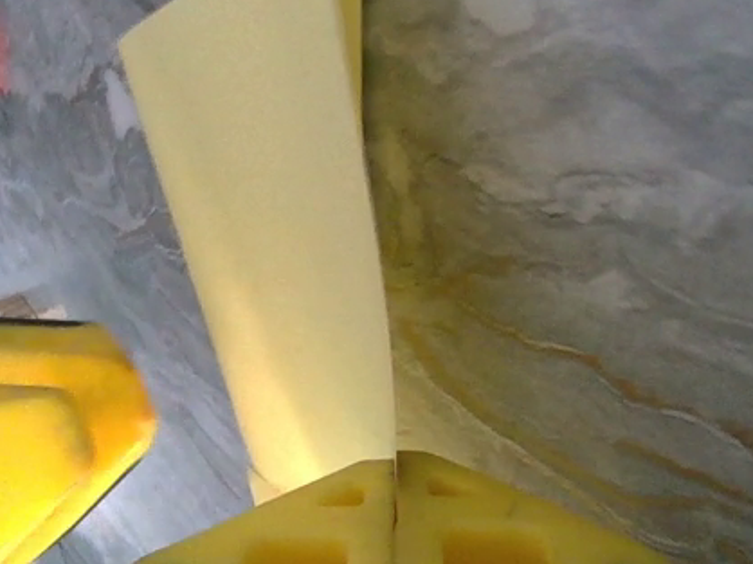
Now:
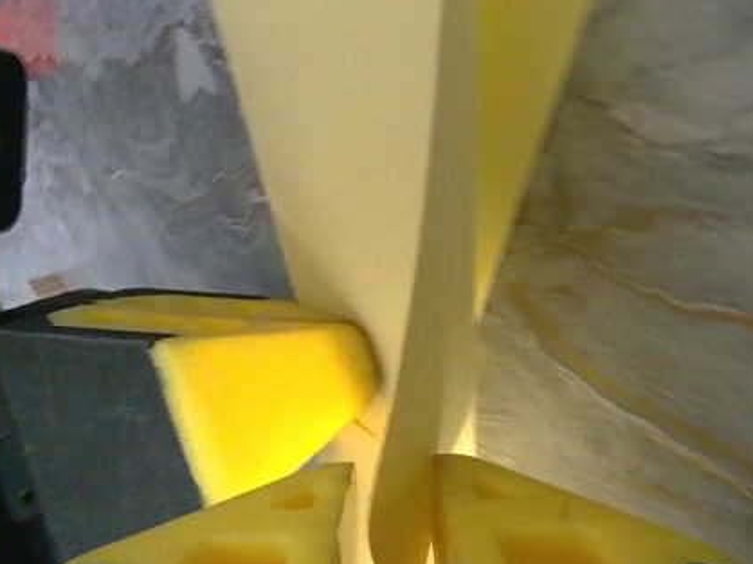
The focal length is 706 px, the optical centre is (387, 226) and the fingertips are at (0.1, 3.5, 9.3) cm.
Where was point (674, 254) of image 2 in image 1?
[522, 298]
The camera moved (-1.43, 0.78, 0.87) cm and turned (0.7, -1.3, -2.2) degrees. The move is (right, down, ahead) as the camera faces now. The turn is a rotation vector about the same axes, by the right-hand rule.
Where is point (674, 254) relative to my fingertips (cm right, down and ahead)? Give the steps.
Match in image 1: (522, 298)
Lens distortion: small
With the camera's turn undone = (522, 298) rotated by (-0.7, 1.3, 2.2) degrees = (536, 313)
Parallax in x = 536 - 674 = -138 px
Pixels from centre = 536 - 387 = 149 px
Depth = (focal length × move right - pixels from centre × move ahead) / parallax = (706 × (-1.43) - 149 × 0.87) / (-138) = (-1009.58 - 129.63) / (-138) = -1139.21 / (-138) = 8.3 cm
Right of the camera = (x - centre x) × depth / focal length = (674 - 387) × 8.3 / 706 = 3.4 cm
Down from the camera = (y - centre y) × depth / focal length = (254 - 226) × 8.3 / 706 = 0.3 cm
Offset = (right, down, depth) - fingertips = (3.4, 0.3, 8.3) - (0.1, 3.5, 9.3) = (3.3, -3.2, -1.0) cm
Between the fingers? no
